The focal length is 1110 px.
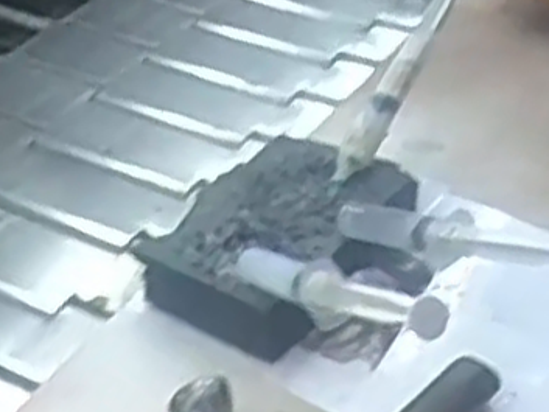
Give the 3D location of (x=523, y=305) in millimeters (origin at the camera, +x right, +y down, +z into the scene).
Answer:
(121, 48, 529)

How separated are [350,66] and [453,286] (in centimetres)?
30.9

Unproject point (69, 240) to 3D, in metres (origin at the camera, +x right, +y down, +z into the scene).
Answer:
(-0.122, 0.021, 0.678)

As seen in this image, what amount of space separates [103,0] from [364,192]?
0.449m

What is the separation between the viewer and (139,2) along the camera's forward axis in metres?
0.933

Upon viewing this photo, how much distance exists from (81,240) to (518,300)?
277 millimetres

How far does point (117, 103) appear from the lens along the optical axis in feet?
2.638

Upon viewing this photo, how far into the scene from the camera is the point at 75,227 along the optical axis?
0.688m

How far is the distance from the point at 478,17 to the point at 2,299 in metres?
0.368

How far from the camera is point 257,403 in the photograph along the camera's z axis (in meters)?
0.488

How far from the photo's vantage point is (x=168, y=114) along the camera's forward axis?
30.98 inches

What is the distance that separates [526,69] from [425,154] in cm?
13.2

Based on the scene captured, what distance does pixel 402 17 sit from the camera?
90.5 cm

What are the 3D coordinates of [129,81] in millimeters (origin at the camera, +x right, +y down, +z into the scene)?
(-106, -92, 833)

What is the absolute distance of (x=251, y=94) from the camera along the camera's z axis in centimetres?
80.8

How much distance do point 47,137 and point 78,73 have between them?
0.287 feet

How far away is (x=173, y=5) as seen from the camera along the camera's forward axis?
92.5cm

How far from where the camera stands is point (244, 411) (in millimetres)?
485
